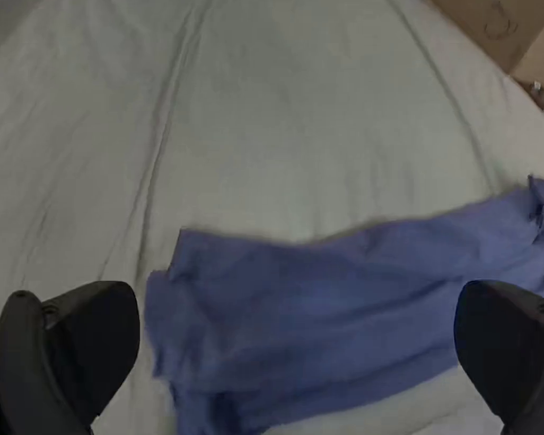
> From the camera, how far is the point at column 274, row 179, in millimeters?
around 324 millimeters
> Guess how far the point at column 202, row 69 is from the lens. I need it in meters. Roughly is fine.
around 0.38 meters
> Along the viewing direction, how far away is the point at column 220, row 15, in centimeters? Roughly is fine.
around 46 centimeters
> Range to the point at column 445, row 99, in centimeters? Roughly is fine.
around 48 centimeters
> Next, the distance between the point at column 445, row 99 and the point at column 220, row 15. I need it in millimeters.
around 459 millimeters
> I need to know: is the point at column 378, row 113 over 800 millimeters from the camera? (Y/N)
N
